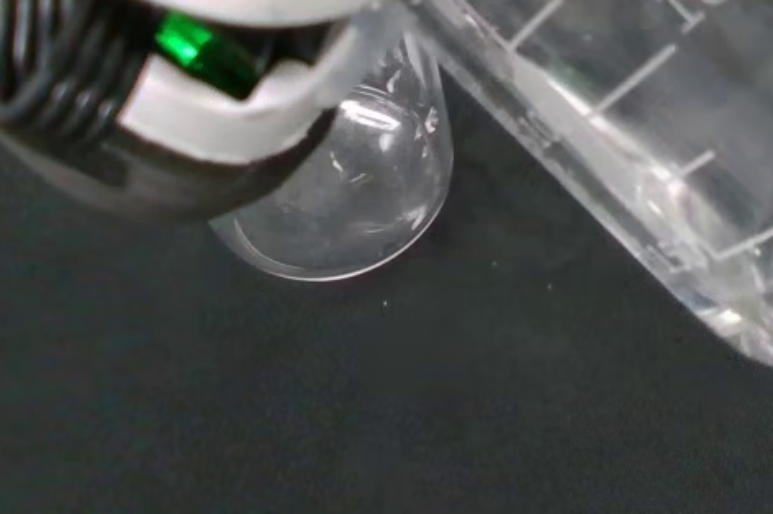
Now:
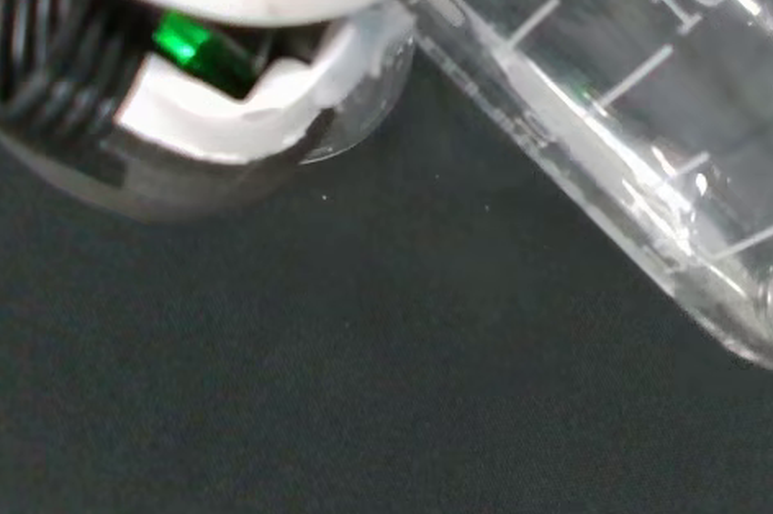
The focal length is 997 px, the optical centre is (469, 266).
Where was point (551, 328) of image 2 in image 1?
[631, 397]
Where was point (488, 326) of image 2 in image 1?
[564, 404]
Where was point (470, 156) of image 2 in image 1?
[526, 239]
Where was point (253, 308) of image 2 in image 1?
[325, 417]
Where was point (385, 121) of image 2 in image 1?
[439, 221]
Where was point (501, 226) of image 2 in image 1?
[566, 302]
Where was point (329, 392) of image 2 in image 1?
[406, 491]
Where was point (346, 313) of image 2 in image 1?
[416, 410]
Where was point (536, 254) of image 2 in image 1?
[606, 324]
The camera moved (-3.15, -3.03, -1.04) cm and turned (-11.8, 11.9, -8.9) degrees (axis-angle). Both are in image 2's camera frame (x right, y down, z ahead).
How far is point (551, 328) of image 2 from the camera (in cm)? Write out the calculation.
Same point in image 1: (631, 397)
Lens distortion: small
With the camera's turn undone = (631, 397) rotated by (11.8, -11.9, 8.9) degrees = (416, 198)
Shift in x = 416 - 551 = -135 px
Pixels from centre = 416 - 469 = -53 px
Depth = (focal length * move right - pixels from centre * move ahead) / shift = (997 * (-3.15) - (-53) * (-1.04)) / (-135) = (-3140.55 - 55.12) / (-135) = -3195.67 / (-135) = 23.7 cm
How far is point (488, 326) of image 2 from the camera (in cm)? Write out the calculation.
Same point in image 1: (564, 404)
Lens distortion: small
With the camera's turn undone = (564, 404) rotated by (11.8, -11.9, 8.9) degrees = (350, 195)
Shift in x = 350 - 488 = -138 px
Pixels from centre = 350 - 469 = -119 px
Depth = (focal length * move right - pixels from centre * move ahead) / shift = (997 * (-3.15) - (-119) * (-1.04)) / (-138) = (-3140.55 - 123.76) / (-138) = -3264.31 / (-138) = 23.7 cm
